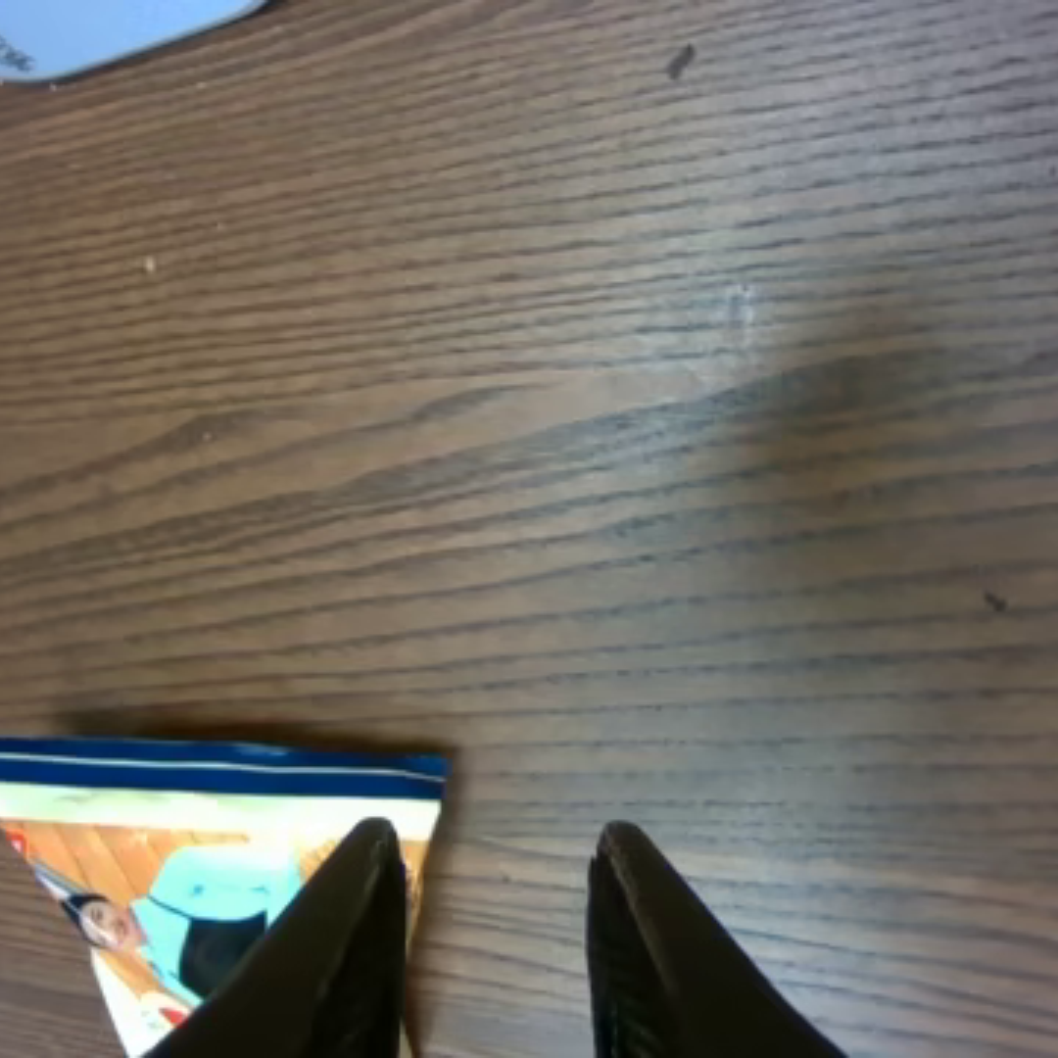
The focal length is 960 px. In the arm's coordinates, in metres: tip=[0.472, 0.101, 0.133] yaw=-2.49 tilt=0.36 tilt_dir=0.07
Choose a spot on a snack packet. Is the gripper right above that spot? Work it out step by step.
Snack packet: pixel (177, 836)
Going straight down, the gripper lands at: (671, 542)
Gap right in the picture ≈ -0.125 m
Gap up in the picture ≈ -0.086 m
Picture right, in the arm's axes = (cos(yaw), sin(yaw)) = (cos(-2.49), sin(-2.49)) = (-0.795, -0.606)
Picture up, in the arm's axes = (-sin(yaw), cos(yaw)) = (0.606, -0.795)
Move = gap right · picture right + gap up · picture up = -0.125 · (-0.795, -0.606) + (-0.086) · (0.606, -0.795) = (0.047, 0.144) m
Goal = tip + move = (0.472, 0.101) + (0.047, 0.144) = (0.519, 0.245) m
Distance to move = √(0.047² + 0.144²) = 0.151 m
Lined up (within 0.02 m)? 0.151 ≥ 0.02, so no
